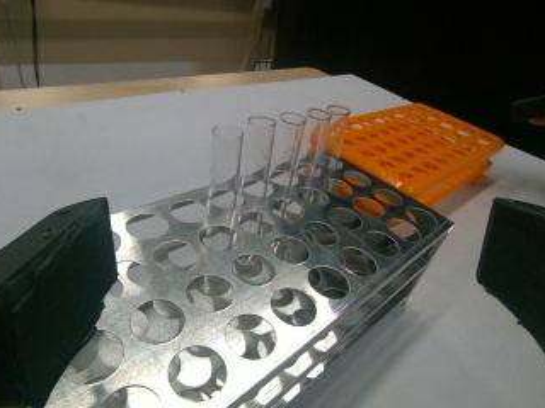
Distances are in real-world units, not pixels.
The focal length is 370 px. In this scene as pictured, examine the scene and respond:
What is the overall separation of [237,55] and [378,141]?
173.3 cm

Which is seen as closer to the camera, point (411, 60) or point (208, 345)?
point (208, 345)

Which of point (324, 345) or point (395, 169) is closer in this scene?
point (324, 345)

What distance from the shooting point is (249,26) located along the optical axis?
1872 millimetres

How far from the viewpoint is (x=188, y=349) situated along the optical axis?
0.409 ft

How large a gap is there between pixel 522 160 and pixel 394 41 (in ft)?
3.068

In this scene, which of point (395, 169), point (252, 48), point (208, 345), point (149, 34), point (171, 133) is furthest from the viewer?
point (252, 48)

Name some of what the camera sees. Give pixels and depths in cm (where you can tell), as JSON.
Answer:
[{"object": "tubes", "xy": [280, 153]}, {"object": "metal rack", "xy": [271, 288], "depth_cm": 15.3}]

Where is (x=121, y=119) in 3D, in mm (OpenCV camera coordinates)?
(-169, -94, 405)

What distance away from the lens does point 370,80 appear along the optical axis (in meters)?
1.443

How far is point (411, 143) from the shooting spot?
38.7 cm

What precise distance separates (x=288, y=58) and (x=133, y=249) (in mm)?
1542

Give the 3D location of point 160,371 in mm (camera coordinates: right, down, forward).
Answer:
(-36, 53, 116)

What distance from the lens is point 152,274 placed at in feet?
0.478

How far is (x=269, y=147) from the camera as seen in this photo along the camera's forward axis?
7.81 inches

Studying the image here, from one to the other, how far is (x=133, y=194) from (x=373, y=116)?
28.5 cm

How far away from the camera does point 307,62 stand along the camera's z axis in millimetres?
1560

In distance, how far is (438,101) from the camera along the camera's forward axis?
125.0cm
